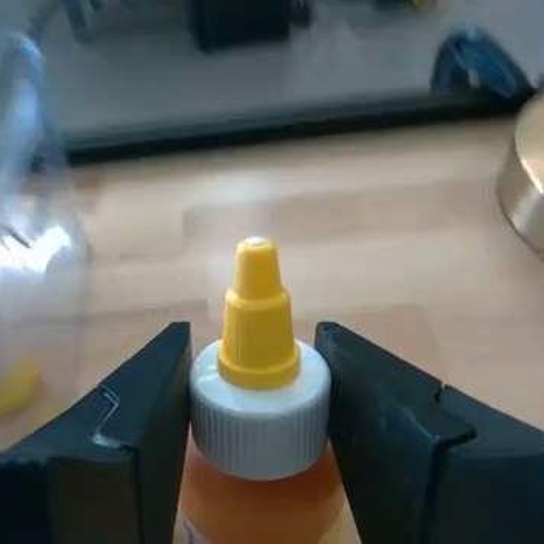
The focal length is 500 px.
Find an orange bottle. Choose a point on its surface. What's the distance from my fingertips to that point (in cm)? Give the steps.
Where the fingertips would meet: at (266, 351), depth ≈ 10.9 cm
Orange bottle: at (261, 487), depth ≈ 9.2 cm
Ahead = object depth - fingertip depth = 9.2 - 10.9 = -1.7 cm
Right of the fingertips ≈ -0.3 cm
Down from the fingertips ≈ 2.2 cm
Straight-line distance = √(ahead² + right² + down²) = √((-1.7)² + (-0.3)² + 2.2²) = 2.8 cm
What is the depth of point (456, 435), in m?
0.06
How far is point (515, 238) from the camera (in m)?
0.25
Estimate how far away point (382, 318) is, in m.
0.23
